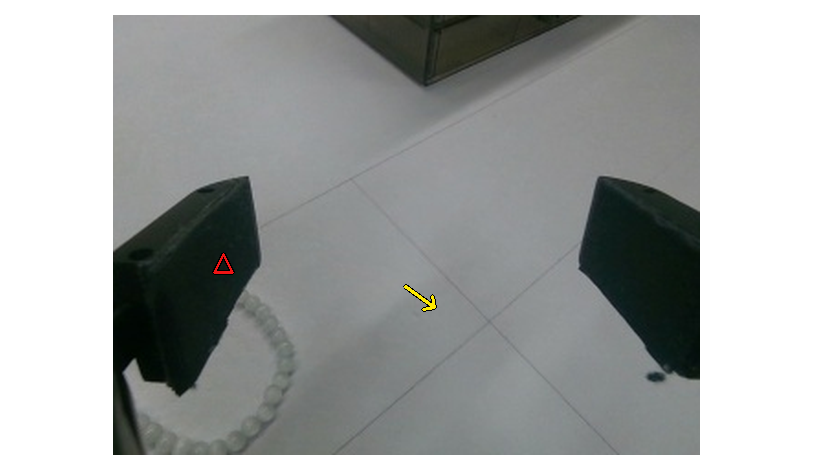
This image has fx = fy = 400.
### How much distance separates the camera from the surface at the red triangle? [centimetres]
8.2 centimeters

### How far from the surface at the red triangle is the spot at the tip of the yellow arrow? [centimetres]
9.3 centimeters

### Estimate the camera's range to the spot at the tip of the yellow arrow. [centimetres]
15.7 centimeters

